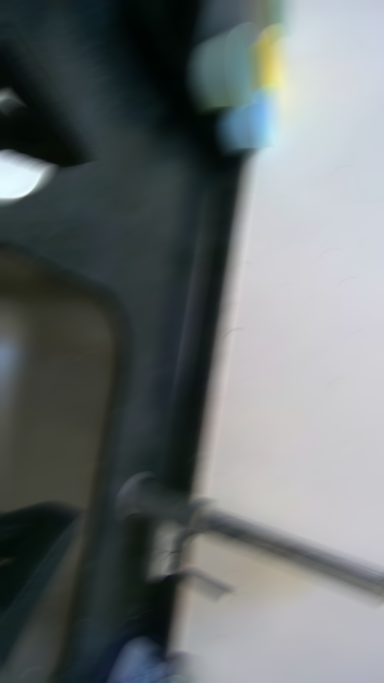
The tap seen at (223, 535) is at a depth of 36.3 cm.
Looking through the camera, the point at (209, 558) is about 47.7 cm away.
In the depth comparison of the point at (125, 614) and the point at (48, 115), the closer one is the point at (48, 115).
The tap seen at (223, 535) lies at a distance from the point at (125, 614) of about 20.1 cm.
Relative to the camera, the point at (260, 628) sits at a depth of 43.8 cm.
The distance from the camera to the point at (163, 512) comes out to 38.4 cm.
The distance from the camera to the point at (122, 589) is 42.6 cm.
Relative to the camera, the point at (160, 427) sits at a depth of 46.8 cm.
